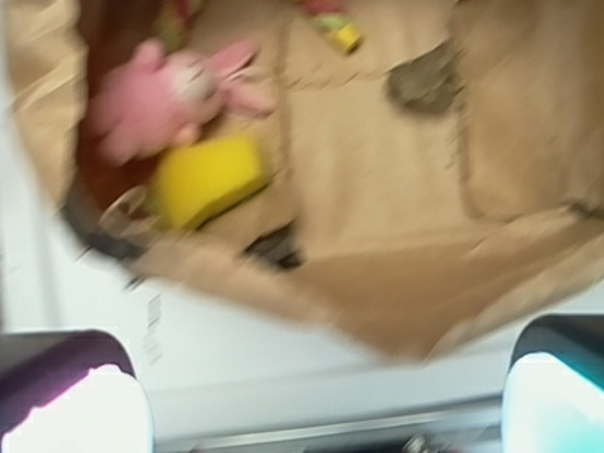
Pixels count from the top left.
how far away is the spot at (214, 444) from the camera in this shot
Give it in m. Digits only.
0.289
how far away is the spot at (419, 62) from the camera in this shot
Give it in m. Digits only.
0.254
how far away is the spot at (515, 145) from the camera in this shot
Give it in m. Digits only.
0.274
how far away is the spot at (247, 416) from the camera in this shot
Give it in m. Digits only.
0.287
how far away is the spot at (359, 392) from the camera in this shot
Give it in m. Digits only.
0.283
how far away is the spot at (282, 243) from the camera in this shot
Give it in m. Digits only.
0.280
